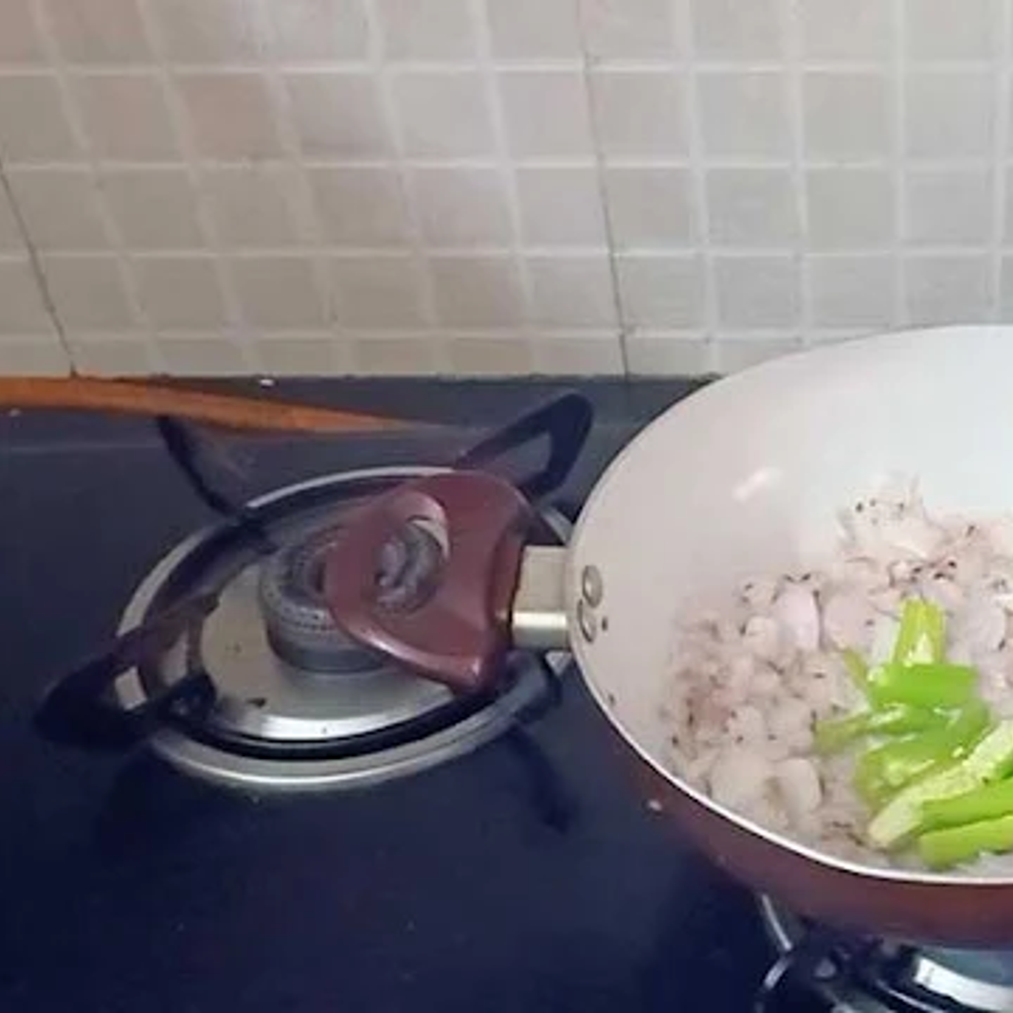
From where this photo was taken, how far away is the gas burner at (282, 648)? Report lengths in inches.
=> 37.8 inches.
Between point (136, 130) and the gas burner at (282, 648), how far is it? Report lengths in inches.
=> 7.6 inches.
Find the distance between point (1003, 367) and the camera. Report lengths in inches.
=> 38.4 inches.
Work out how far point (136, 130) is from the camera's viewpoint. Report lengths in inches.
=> 40.0 inches.
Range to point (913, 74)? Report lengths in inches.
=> 39.1 inches.
